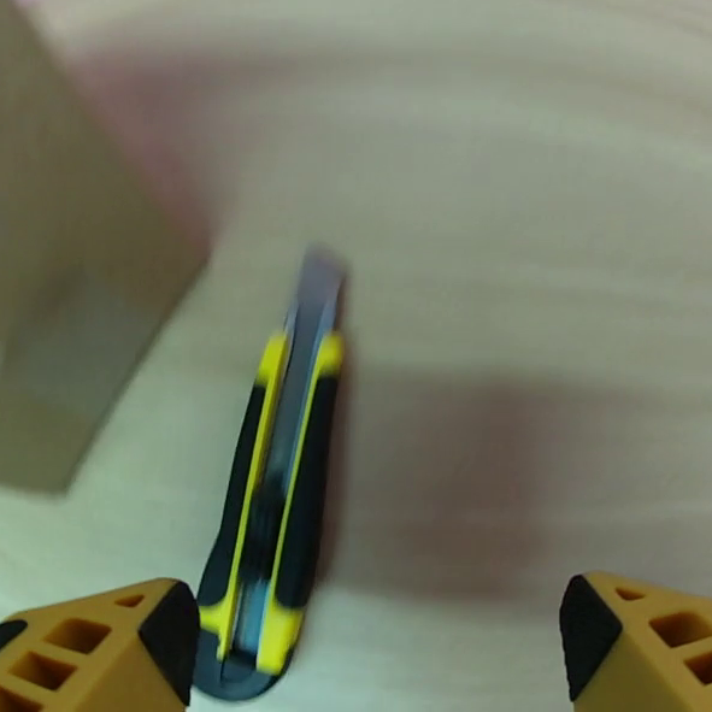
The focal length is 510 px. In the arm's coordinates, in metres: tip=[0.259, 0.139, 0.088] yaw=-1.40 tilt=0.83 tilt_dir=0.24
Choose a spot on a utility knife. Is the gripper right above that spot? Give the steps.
Utility knife: pixel (277, 498)
Where the gripper would land: (399, 574)
Gap right in the picture ≈ -0.041 m
Gap up in the picture ≈ 0.027 m
Picture right, in the arm's axes = (cos(yaw), sin(yaw)) = (cos(-1.40), sin(-1.40)) = (0.170, -0.985)
Picture up, in the arm's axes = (-sin(yaw), cos(yaw)) = (0.985, 0.170)
Move = gap right × picture right + gap up × picture up = -0.041 × (0.170, -0.985) + 0.027 × (0.985, 0.170) = (0.020, 0.045) m
Target = tip + move = (0.259, 0.139) + (0.020, 0.045) = (0.279, 0.184) m
Length of the move = √(0.020² + 0.045²) = 0.049 m
Lined up (within 0.02 m)? 0.049 ≥ 0.02, so no
